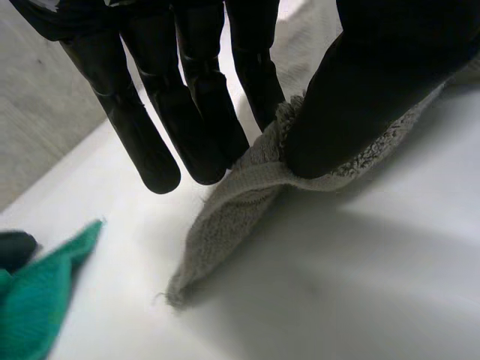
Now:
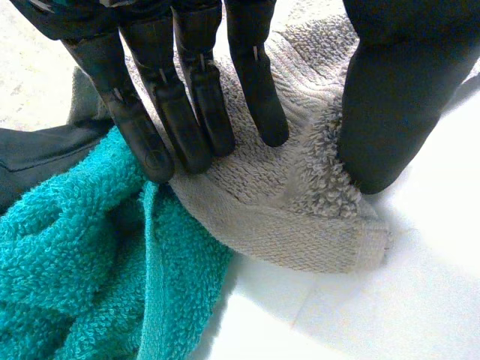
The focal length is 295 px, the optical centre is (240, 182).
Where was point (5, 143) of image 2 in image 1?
out of view
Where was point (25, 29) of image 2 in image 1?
out of view
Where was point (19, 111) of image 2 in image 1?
out of view
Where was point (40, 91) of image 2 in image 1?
out of view
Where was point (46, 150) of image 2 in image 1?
out of view
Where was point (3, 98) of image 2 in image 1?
out of view
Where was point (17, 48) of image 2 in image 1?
out of view
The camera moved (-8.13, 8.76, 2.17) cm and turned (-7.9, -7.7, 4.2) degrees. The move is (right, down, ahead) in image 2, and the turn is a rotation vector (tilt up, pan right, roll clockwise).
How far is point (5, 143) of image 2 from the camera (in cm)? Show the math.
In image 1: out of view, so can't triangulate
Estimated depth ~ 16.5 cm
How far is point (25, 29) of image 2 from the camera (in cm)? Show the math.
In image 1: out of view, so can't triangulate
Estimated depth ~ 47.0 cm
